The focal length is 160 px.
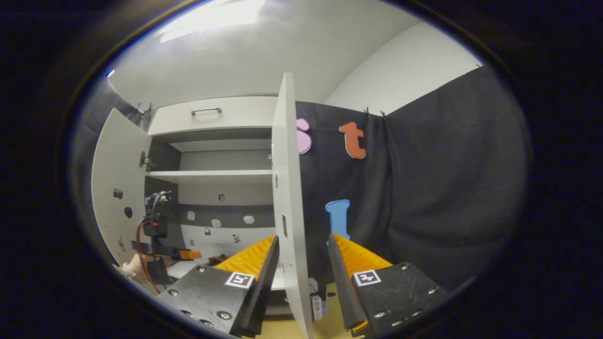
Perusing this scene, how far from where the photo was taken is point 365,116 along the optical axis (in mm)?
1004

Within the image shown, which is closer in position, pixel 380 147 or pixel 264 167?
pixel 264 167

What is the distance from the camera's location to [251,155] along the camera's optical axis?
67.2cm

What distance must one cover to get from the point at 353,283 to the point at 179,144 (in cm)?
71.8

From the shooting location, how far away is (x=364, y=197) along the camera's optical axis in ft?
2.57

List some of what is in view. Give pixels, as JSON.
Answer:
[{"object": "bright light panel", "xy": [212, 14]}]

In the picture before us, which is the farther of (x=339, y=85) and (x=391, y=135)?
(x=339, y=85)

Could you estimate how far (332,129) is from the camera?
2.761 feet

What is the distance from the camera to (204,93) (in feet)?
4.99

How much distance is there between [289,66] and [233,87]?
32.63 inches

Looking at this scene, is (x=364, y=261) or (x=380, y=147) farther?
(x=380, y=147)

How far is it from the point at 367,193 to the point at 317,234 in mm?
376

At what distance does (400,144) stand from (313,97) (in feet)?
6.21

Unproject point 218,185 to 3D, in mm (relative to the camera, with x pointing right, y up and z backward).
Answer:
(-385, -67, -614)

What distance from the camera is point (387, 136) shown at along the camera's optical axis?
3.119ft

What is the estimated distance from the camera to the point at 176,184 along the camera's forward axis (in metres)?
0.53

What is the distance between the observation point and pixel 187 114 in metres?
0.36

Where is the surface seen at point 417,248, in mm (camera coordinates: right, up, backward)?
(646, -481, -563)
